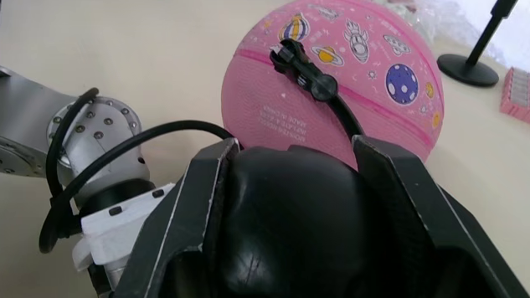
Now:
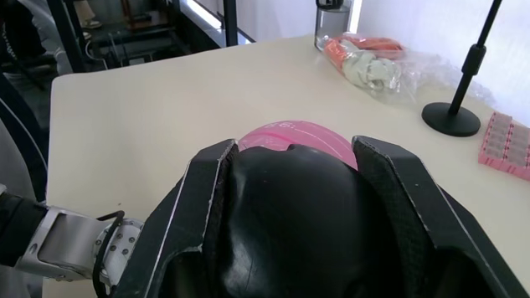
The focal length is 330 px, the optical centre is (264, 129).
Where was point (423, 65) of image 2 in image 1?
[440, 13]
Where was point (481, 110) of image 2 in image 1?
[496, 67]
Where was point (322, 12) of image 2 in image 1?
out of view
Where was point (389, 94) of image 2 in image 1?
hidden
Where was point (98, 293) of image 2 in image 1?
[53, 191]
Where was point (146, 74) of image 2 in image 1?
out of view
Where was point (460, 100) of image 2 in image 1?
[482, 47]
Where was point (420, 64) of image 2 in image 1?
[437, 11]
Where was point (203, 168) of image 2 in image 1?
on the gripper
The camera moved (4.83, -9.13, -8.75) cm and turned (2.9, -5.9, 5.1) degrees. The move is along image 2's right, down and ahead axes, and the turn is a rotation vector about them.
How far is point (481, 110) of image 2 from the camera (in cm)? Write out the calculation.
Match in image 1: (496, 67)
Lens distortion: small
Without the rotation = (496, 67) rotated by (-2.9, 5.9, -5.1) degrees = (542, 56)
Shift in x = 542 - 481 = 61 px
Pixels from centre = 542 - 264 = 278 px
Depth = (focal length · move right - pixels from centre · move ahead) / shift = (330 · 4.83 - 278 · (-8.75)) / 61 = (1593.9 - (-2432.5)) / 61 = 4026.4 / 61 = 66.0 cm
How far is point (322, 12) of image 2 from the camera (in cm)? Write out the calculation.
Match in image 1: out of view, so can't triangulate
Estimated depth ≈ 82.7 cm
